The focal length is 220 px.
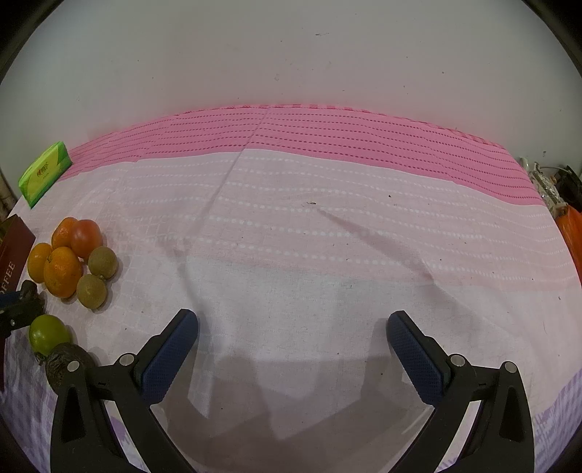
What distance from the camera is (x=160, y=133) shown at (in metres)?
0.263

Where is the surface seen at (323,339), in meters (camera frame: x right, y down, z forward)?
(0.016, 0.048, 0.109)

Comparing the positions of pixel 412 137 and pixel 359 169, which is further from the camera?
pixel 412 137

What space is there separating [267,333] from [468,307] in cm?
13.2

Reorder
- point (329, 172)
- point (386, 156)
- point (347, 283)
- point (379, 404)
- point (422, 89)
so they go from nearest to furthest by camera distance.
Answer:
point (379, 404) < point (347, 283) < point (329, 172) < point (386, 156) < point (422, 89)

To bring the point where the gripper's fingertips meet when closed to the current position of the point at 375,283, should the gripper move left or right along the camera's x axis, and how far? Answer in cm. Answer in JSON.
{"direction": "right", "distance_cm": 4.9}

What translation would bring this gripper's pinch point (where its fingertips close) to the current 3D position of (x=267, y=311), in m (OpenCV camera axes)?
(-0.014, -0.002, -0.012)

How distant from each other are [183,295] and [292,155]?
160 millimetres

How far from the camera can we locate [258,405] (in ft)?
0.288

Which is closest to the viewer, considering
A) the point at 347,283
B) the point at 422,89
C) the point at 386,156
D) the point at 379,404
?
the point at 379,404

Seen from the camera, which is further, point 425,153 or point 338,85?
point 338,85

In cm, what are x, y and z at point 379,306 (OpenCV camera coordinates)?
(5.1, 3.4, 12.0)

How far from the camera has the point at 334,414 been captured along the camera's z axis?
0.280 feet

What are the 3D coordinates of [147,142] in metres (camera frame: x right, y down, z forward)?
(-0.211, -0.153, 0.252)

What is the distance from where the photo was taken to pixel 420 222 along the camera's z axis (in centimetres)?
15.9

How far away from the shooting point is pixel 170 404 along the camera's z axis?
8.2 centimetres

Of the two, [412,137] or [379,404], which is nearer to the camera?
[379,404]

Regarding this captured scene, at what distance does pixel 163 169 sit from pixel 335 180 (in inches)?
7.01

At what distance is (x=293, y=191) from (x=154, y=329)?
13.8 cm

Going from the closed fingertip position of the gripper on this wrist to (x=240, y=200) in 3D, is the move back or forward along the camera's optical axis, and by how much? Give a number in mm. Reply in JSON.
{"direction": "forward", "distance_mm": 36}

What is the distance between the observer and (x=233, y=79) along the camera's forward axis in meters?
0.266

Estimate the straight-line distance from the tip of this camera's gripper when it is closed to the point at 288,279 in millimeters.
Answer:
18

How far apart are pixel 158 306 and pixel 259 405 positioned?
0.265ft

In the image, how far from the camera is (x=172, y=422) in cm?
7.6

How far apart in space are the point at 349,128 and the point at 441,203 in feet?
0.479

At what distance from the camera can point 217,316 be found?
114 mm

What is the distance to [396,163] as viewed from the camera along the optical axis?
0.209 meters
